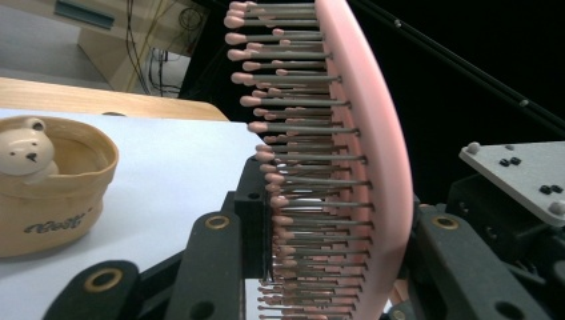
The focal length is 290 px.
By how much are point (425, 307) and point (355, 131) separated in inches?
1.73

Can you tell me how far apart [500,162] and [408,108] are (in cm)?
99.5

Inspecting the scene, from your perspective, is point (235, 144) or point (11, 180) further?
point (235, 144)

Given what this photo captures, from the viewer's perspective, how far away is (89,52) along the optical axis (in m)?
1.698

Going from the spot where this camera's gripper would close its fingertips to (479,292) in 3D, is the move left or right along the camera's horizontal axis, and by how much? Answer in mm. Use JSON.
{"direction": "right", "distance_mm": 25}

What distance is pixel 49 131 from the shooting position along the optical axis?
220 mm

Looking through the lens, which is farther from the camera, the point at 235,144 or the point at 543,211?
the point at 235,144

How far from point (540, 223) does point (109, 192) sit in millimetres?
333

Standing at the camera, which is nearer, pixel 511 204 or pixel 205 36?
pixel 511 204

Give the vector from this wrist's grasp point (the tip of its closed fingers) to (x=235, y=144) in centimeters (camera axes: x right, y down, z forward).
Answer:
(-9.5, -3.5, 40.3)

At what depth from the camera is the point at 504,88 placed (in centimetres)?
87.7

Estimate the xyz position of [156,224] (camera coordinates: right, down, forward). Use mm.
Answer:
(-127, 65, 290)

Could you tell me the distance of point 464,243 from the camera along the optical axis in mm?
64

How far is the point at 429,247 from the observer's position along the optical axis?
6.5 centimetres

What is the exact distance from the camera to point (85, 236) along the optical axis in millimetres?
241

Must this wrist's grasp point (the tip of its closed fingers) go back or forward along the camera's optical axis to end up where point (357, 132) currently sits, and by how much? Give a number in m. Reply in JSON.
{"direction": "back", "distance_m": 0.043}

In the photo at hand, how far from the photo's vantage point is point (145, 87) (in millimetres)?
1688

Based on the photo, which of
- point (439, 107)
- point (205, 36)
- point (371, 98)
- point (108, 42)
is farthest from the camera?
point (108, 42)

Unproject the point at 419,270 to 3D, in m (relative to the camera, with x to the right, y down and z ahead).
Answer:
(0.033, 0.027, 0.070)

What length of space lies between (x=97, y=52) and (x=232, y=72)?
0.866 m

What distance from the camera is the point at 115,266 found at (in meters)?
0.060

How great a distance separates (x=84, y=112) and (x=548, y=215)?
476mm

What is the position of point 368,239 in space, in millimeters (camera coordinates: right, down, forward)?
(22, 20, 74)

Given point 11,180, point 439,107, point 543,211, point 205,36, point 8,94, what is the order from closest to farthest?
point 543,211, point 11,180, point 8,94, point 439,107, point 205,36

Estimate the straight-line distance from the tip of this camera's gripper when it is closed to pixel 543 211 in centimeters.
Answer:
11.0

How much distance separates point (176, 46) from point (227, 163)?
4.598 ft

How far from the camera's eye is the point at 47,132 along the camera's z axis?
0.219 metres
